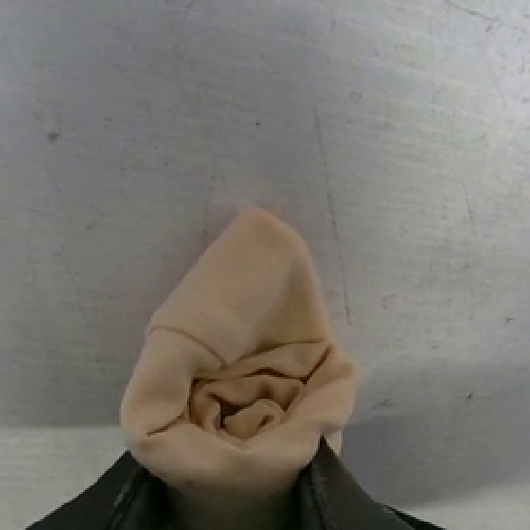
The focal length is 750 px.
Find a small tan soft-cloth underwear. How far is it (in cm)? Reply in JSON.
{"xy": [243, 381], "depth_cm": 13.3}
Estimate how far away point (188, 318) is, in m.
0.125
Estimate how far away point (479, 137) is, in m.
0.131
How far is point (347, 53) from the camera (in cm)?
11.3
